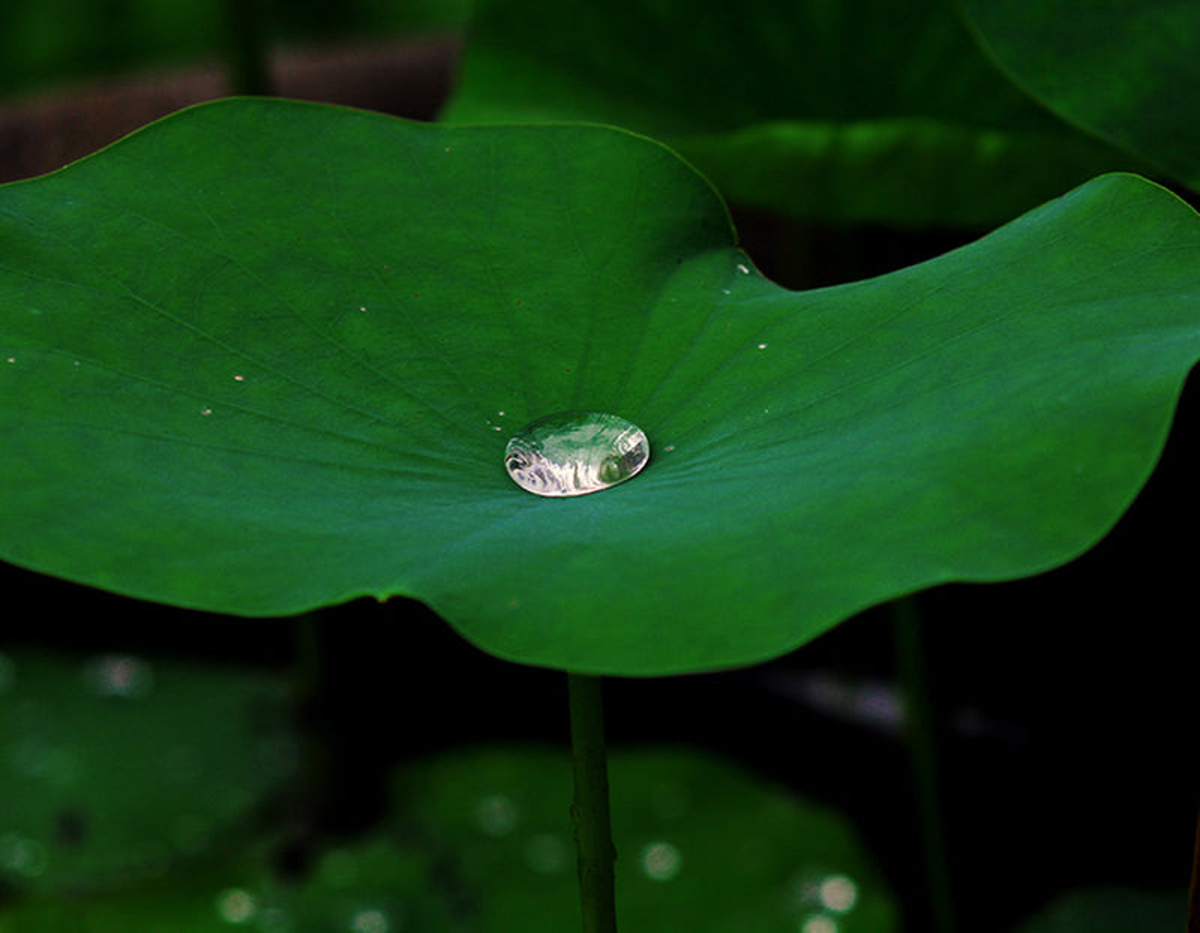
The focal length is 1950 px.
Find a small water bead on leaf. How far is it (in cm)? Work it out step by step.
Position in the image: (575, 453)
Edges: (504, 462), (648, 444)
Apparent size = sqrt((648 - 504)^2 + (462 - 444)^2) = 145 px
Real size ≈ 3.9 cm
Distance = focal length * real size / apparent size = 1950 * 3.9 / 145 = 52.4 cm
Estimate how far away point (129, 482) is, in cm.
48.8
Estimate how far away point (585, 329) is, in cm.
58.0
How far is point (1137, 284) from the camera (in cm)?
51.6
